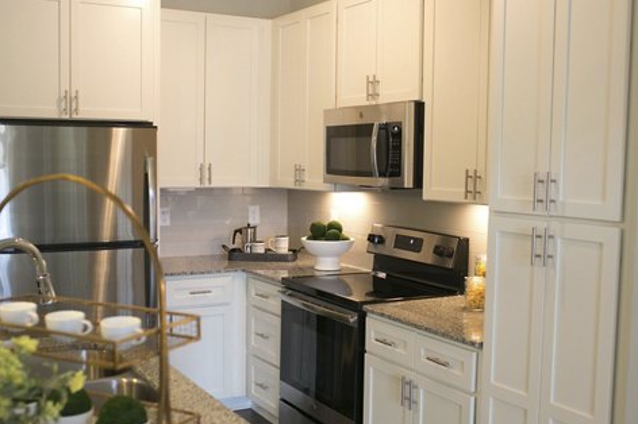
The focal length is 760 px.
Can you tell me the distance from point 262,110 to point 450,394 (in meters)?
2.45

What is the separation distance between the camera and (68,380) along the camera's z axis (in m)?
1.29

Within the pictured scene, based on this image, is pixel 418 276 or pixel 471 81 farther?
pixel 418 276

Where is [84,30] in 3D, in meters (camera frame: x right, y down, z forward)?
(-1.23, -0.96, 4.00)

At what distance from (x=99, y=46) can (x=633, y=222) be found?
2.90m

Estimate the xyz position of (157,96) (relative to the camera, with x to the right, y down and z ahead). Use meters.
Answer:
(-0.89, -0.64, 4.19)

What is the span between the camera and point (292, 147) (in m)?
4.54

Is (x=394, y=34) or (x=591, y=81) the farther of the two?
(x=394, y=34)

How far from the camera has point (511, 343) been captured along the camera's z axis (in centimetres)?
260

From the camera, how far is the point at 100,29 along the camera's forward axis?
4035 millimetres

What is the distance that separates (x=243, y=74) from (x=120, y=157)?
3.73 ft

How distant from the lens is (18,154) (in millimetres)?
3623

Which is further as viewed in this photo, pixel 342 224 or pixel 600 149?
pixel 342 224

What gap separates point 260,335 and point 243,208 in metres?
1.06

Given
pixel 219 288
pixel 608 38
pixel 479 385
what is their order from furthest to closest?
pixel 219 288 → pixel 479 385 → pixel 608 38

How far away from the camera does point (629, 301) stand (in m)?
2.24

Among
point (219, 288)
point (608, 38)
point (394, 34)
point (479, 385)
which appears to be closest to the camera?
point (608, 38)

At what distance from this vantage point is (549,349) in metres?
2.47

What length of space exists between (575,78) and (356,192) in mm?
2218

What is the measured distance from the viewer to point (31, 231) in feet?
12.0

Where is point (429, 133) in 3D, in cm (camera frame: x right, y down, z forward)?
(49, -35, 341)

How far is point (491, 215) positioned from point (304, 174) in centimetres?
188

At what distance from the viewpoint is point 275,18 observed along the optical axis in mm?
4890
